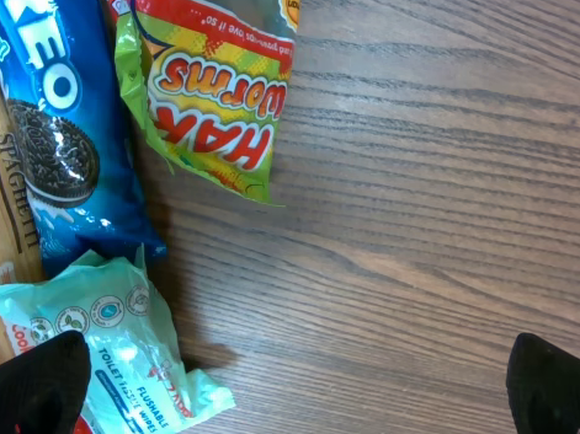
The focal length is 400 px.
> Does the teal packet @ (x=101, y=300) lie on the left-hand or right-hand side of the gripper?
To reach the teal packet @ (x=101, y=300), the hand has to go left.
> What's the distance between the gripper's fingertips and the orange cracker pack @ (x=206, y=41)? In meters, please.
Measured from the fingertips, the orange cracker pack @ (x=206, y=41) is 0.104 m away.
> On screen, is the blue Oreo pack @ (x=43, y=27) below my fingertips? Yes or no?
No.
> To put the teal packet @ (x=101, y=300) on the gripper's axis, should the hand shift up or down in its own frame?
In gripper coordinates, the vertical direction toward the teal packet @ (x=101, y=300) is down.
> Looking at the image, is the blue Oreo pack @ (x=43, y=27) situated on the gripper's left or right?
In the photo, the blue Oreo pack @ (x=43, y=27) is found to the left of the gripper.
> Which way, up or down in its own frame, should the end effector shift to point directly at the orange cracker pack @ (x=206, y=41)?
For pointing at the orange cracker pack @ (x=206, y=41), the required vertical shift in gripper coordinates is up.
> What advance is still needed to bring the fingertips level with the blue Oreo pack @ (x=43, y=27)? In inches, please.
The along-axis distance from the fingertips to the blue Oreo pack @ (x=43, y=27) works out to 3.8 in.
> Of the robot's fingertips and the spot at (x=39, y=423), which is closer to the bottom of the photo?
The spot at (x=39, y=423) is nearer the bottom of the photo than the robot's fingertips.
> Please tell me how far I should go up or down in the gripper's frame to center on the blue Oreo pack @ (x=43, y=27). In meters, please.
In the end effector's frame, the vertical correction needed to align with the blue Oreo pack @ (x=43, y=27) is 0.069 m up.
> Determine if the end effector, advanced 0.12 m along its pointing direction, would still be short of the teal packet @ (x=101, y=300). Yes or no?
no
